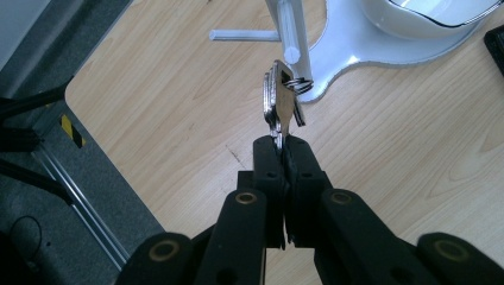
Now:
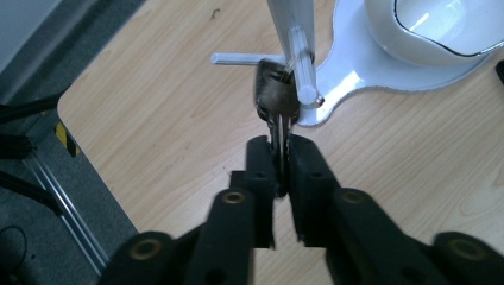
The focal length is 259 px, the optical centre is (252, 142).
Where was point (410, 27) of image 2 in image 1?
[401, 4]
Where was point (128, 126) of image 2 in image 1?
[134, 110]
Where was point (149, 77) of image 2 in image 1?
[151, 62]
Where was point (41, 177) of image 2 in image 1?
[50, 168]
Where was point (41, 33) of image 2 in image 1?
[39, 26]
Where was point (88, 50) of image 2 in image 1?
[87, 41]
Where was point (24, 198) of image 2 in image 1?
[35, 189]
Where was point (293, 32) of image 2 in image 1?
[280, 4]
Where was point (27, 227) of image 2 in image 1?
[41, 216]
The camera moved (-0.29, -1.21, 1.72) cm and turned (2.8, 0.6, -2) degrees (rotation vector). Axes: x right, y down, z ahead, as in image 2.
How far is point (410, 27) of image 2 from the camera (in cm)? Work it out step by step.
In image 1: (401, 4)
Lens distortion: small
Without the rotation = (401, 4) rotated by (-2.8, -0.6, 2) degrees = (398, 26)
Disparity in x = 398 - 410 = -12 px
Pixels from centre = 398 - 252 = 146 px
Depth = (focal length · move right - pixels from centre · move ahead) / disparity = (259 · (-0.29) - 146 · 1.72) / (-12) = (-75.11 - 251.12) / (-12) = -326.23 / (-12) = 27.2 cm
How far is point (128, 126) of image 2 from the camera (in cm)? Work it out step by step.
In image 1: (134, 110)
Lens distortion: small
Without the rotation = (134, 110) rotated by (-2.8, -0.6, 2) degrees = (132, 119)
Disparity in y = 119 - 126 = -7 px, too small to triangulate
Depth by eye ≈ 36.4 cm
